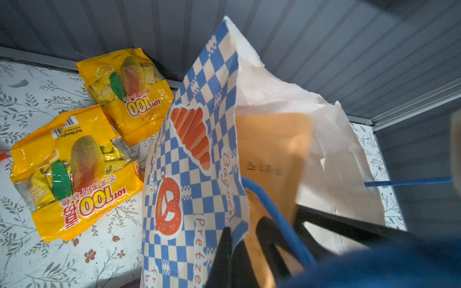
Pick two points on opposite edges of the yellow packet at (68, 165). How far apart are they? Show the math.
True size ≈ 16.0 cm
Endpoints: (43, 127), (101, 216)
Apparent size = √((101 − 43)² + (216 − 127)²) = 106 px
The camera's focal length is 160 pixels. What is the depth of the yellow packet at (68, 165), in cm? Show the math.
Depth = focal length × true size / apparent size = 160 × 16.0 / 106 = 24.2 cm
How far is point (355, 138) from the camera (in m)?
0.177
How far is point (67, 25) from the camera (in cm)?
30.8
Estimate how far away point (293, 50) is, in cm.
36.7
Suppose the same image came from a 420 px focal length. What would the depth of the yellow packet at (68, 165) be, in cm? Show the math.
Depth = focal length × true size / apparent size = 420 × 16.0 / 106 = 63.4 cm
